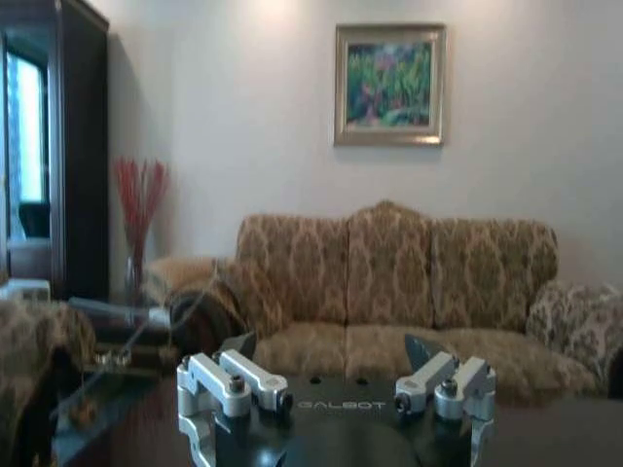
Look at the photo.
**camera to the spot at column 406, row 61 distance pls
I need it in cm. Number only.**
223

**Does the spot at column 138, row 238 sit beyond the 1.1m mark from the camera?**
yes

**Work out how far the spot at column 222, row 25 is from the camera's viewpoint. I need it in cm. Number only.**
238

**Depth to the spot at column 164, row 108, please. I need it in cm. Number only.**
243

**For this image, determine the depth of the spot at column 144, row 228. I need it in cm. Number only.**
232

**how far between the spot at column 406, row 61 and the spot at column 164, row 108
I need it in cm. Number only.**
183

